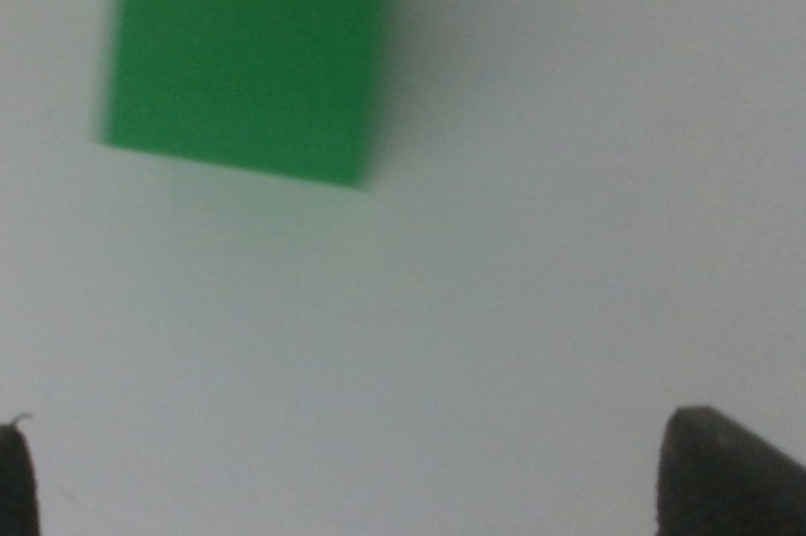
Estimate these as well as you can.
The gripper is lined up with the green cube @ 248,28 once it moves 16 millimeters left and 37 millimeters up.
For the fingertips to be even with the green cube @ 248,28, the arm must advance 87 millimeters.
